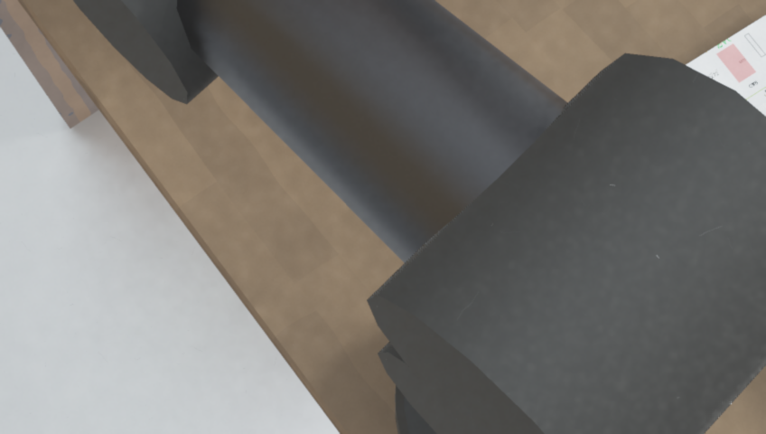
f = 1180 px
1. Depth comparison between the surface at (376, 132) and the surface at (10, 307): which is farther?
The surface at (10, 307)
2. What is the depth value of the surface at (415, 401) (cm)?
45.7 centimetres
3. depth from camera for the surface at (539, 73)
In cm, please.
64.9 centimetres
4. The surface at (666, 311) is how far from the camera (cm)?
32.3 centimetres
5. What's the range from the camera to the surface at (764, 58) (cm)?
62.3 centimetres
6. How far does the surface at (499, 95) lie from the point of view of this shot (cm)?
38.2 centimetres
